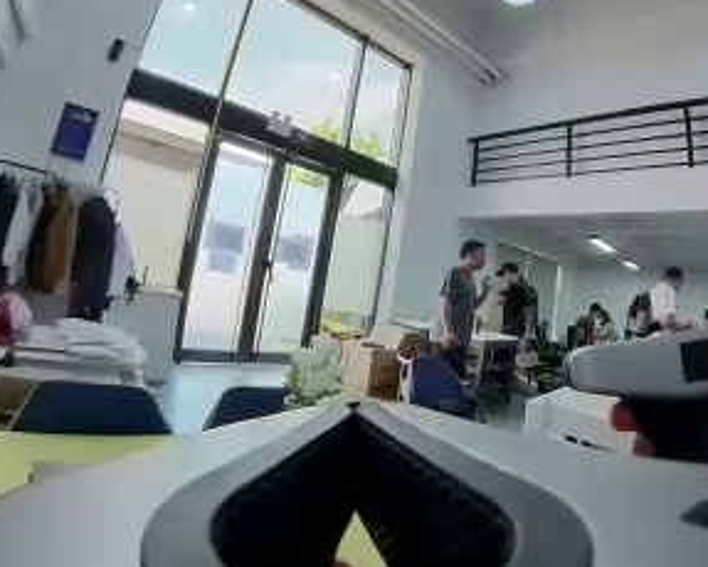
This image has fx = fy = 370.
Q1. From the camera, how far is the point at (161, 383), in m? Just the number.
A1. 2.961

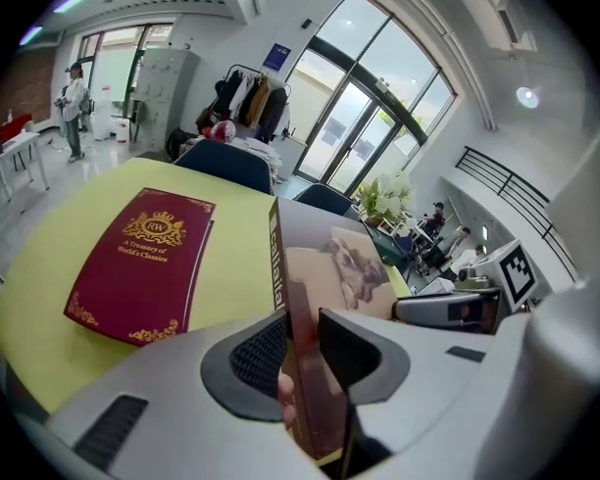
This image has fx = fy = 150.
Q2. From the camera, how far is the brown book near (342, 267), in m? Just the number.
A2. 0.143

